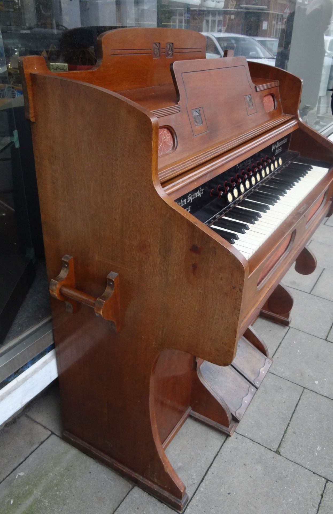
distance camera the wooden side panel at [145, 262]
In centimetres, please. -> 182.3
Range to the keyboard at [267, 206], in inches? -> 87.1
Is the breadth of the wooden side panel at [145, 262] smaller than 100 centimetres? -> yes
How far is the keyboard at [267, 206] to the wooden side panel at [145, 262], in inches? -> 24.5
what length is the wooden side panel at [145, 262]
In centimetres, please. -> 128.6
